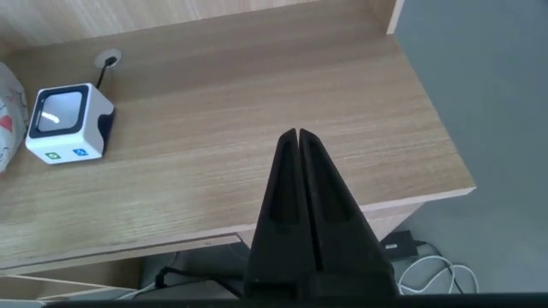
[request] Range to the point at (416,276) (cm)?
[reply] 103.1 centimeters.
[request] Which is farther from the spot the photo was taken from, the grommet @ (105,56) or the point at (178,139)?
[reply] The grommet @ (105,56).
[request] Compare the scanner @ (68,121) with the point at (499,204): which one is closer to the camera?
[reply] The scanner @ (68,121).
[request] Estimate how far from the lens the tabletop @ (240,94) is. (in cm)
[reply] 51.7 centimeters.
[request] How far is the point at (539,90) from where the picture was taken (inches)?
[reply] 54.1 inches.
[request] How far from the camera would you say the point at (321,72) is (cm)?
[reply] 52.8 centimeters.
